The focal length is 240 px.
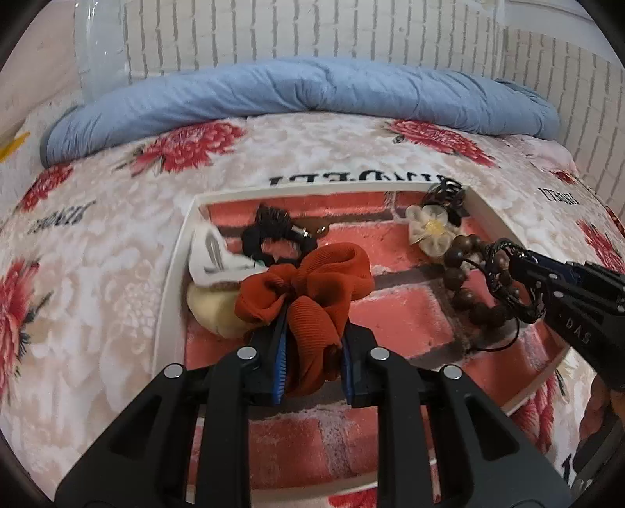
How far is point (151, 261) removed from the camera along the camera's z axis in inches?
7.71

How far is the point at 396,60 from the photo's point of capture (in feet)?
2.560

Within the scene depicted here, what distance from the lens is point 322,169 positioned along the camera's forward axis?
0.325m

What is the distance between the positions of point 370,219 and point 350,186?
0.129 ft

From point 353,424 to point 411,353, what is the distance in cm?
6.4

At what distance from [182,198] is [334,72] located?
0.520 m

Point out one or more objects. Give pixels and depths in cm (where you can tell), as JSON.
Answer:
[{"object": "black scrunchie", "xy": [273, 234], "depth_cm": 21.0}, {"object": "cream flower clip", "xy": [429, 228], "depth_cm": 21.2}, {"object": "rust-orange scrunchie", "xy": [309, 285], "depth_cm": 10.4}, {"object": "black braided cord bracelet", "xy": [508, 281]}, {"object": "brown wooden bead bracelet", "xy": [461, 273]}, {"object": "shallow white-walled tray", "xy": [171, 273], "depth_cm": 15.0}]

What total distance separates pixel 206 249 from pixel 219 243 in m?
0.013

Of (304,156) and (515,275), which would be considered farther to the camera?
(304,156)

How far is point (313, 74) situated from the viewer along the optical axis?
50.1 centimetres

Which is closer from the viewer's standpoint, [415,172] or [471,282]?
[471,282]

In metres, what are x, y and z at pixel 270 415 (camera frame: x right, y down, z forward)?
(-0.025, 0.100, 0.118)

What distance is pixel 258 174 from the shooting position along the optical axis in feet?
1.037

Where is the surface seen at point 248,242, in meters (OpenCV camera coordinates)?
(-0.054, -0.005, 0.198)

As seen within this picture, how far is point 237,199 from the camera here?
0.229m

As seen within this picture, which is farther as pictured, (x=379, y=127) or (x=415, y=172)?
(x=379, y=127)

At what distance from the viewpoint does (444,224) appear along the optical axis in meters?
0.216

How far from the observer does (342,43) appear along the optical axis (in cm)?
71.9
